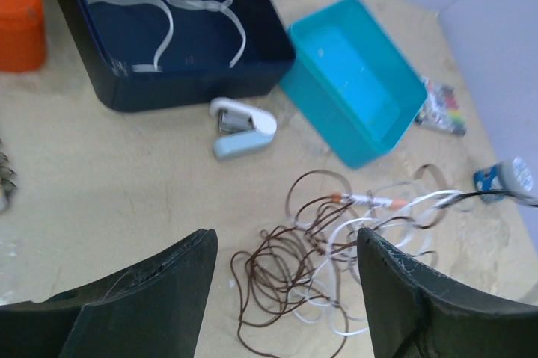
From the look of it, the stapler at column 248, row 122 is 319 millimetres from the camera.
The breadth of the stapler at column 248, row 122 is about 57 millimetres.
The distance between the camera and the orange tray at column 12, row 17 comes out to 201 millimetres.
